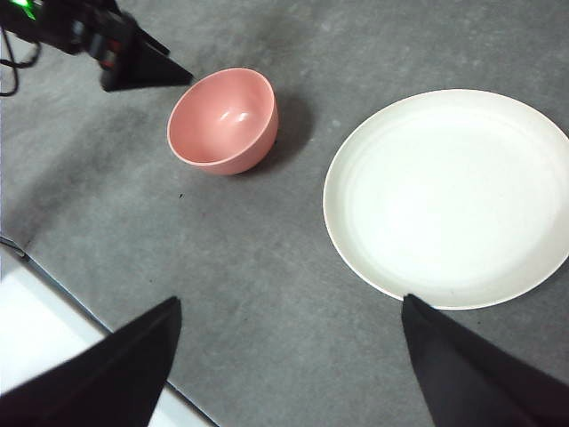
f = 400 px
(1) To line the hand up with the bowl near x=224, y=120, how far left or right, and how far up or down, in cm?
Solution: 7.7 cm left / 0.4 cm up
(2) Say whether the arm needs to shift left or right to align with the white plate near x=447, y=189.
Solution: Right
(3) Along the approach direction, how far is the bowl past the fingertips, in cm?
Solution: 36.2 cm
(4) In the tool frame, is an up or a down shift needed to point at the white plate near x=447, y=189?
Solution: Down
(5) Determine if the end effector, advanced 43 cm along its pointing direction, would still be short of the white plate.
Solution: No
